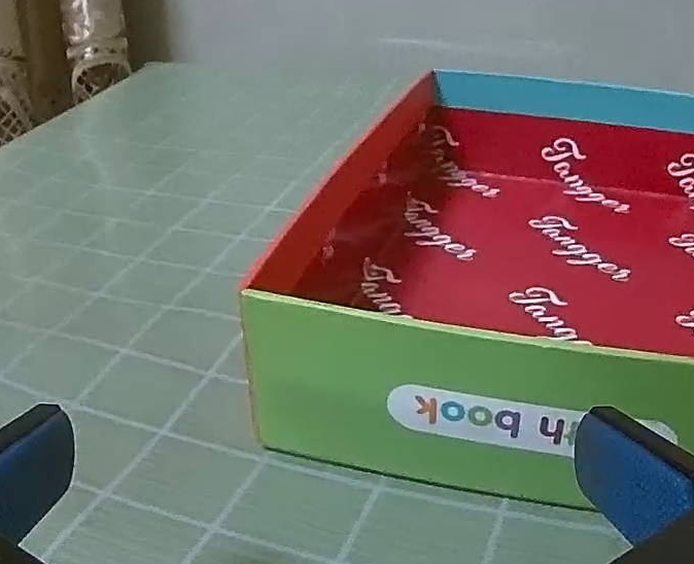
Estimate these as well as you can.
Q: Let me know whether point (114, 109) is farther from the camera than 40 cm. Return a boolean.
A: true
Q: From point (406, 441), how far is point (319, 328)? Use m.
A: 0.040 m or so.
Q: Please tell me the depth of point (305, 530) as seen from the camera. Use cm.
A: Approximately 20.2 cm.
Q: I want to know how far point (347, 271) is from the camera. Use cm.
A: Somewhere near 29.4 cm.
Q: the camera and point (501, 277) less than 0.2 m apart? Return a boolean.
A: false
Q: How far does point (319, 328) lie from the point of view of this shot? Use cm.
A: Depth: 20.0 cm.
